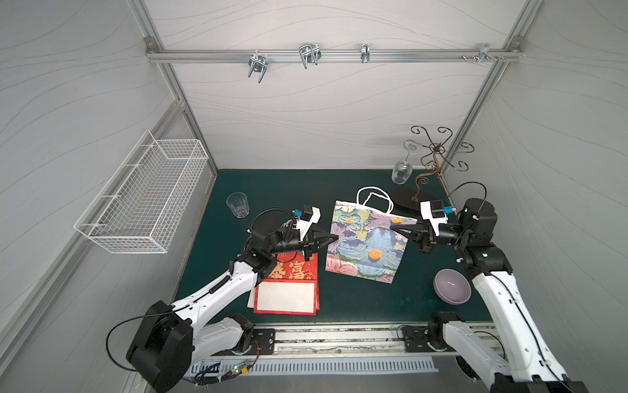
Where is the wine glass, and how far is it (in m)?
(401, 171), 0.948 m
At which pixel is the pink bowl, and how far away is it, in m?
(450, 286), 0.846 m
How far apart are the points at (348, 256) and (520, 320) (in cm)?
39.4
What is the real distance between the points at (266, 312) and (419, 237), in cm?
57.0
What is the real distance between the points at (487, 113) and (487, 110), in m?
0.013
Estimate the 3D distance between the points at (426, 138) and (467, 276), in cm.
55.0
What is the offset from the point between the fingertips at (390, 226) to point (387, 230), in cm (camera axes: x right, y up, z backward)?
-0.3, -1.2, -1.7
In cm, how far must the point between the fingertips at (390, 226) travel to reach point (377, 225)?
3.4
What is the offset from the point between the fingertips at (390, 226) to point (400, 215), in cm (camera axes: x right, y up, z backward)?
1.3, 3.3, 3.4
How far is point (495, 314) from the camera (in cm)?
46.6
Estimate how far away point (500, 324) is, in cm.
45.4
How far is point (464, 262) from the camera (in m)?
0.523
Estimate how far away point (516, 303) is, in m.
0.450
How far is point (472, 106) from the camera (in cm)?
99.5
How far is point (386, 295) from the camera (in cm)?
84.5
